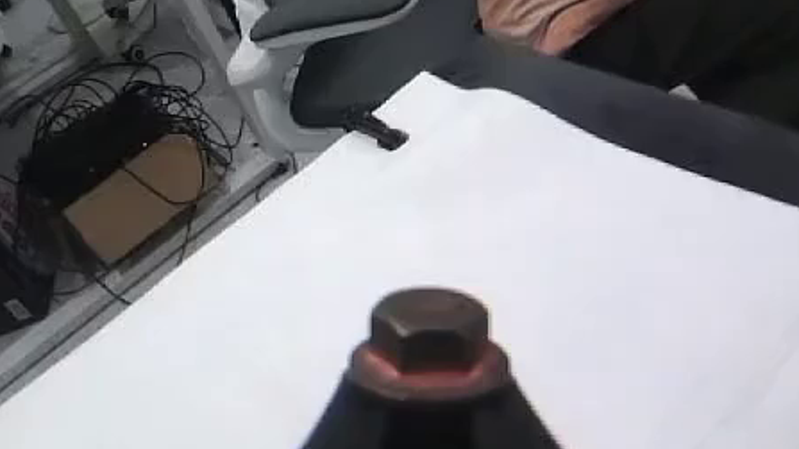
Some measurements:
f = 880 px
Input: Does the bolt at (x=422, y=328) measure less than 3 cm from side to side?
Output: yes
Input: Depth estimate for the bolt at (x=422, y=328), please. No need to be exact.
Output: 11 cm
